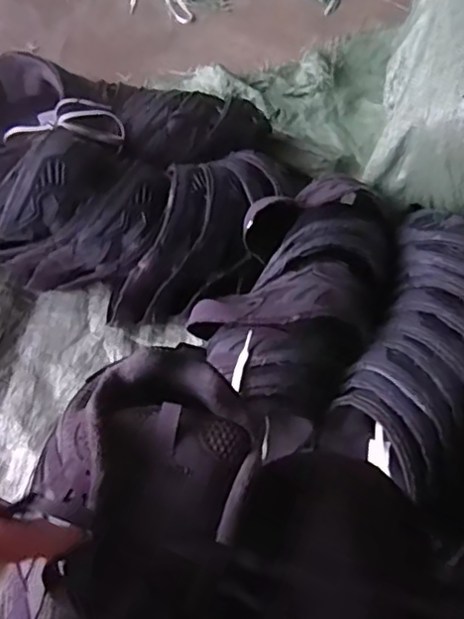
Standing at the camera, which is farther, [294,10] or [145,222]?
[294,10]

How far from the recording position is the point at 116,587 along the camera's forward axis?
0.302 metres

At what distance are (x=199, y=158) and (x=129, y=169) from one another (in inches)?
5.24

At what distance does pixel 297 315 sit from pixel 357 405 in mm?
115

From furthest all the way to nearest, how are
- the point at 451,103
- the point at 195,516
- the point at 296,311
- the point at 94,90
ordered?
the point at 94,90 → the point at 451,103 → the point at 296,311 → the point at 195,516

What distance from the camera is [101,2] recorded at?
1204 millimetres

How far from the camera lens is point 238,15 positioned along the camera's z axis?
3.878 ft

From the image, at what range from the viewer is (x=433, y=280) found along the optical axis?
74.0 centimetres

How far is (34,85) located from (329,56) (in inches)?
20.05

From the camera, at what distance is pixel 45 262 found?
30.88 inches

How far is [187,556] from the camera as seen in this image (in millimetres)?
314

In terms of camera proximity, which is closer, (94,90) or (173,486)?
(173,486)

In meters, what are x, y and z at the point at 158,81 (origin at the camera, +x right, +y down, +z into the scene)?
(-0.132, -0.408, 1.082)

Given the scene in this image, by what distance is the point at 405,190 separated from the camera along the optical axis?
0.839 metres

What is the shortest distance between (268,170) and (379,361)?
0.998ft

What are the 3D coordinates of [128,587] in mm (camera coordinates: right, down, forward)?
(-50, 133, 303)

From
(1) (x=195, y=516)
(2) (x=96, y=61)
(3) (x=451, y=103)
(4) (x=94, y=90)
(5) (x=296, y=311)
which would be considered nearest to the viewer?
(1) (x=195, y=516)

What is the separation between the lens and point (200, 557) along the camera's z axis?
315mm

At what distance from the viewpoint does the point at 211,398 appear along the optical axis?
37.7 centimetres

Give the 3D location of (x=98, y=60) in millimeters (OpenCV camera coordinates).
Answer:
(-247, -464, 1121)

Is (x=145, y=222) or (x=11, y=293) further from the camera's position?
(x=11, y=293)

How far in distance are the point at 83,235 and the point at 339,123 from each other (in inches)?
20.14
